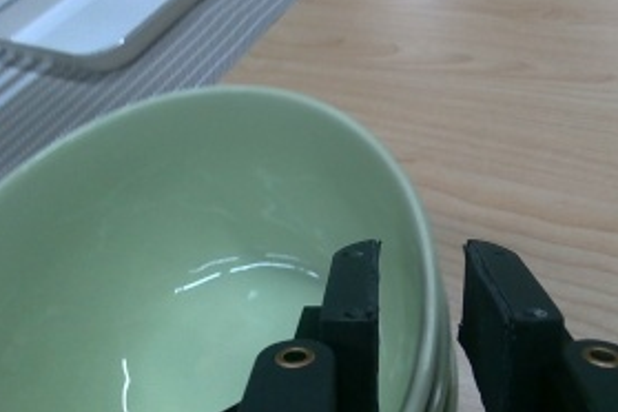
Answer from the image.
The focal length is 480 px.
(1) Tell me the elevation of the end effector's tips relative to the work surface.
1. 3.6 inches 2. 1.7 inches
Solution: 1.
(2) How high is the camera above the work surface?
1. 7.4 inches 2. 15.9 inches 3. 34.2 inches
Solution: 1.
